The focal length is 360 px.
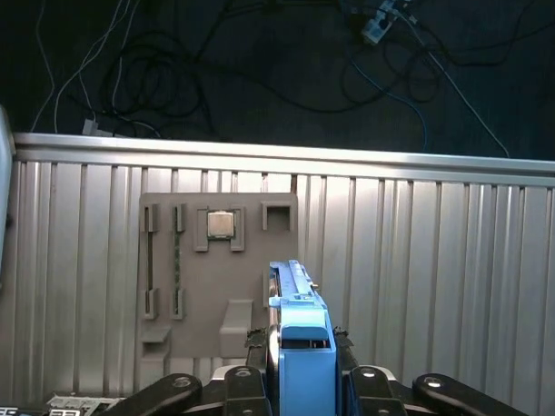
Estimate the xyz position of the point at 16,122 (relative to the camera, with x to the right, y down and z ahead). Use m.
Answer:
(-0.954, -0.314, 1.302)

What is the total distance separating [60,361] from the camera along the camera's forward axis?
0.471 m

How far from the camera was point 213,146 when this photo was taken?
47.9cm

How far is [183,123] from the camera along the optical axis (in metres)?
1.301

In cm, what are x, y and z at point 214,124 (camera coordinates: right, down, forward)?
(-22.7, -30.0, 130.2)

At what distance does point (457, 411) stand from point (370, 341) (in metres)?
0.418

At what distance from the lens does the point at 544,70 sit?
1.345 meters

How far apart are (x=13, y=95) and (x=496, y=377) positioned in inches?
64.54

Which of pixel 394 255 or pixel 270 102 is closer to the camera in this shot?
pixel 394 255

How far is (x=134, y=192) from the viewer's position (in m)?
0.473

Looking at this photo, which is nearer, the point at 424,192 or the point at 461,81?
the point at 424,192

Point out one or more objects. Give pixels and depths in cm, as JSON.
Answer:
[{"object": "ribbed table", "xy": [440, 265], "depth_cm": 49.0}, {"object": "grey fixture plate", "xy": [190, 292], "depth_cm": 47.0}, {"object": "disk", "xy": [303, 378], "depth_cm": 12.4}, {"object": "processor chip", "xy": [220, 224], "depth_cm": 46.0}]

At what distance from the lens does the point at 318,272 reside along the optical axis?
1.587 ft

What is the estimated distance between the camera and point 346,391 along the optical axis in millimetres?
115

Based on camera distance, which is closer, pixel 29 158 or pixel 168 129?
pixel 29 158

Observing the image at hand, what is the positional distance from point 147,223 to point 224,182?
0.112 metres

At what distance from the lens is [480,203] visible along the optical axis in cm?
49.4

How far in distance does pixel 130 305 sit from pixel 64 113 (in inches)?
44.20
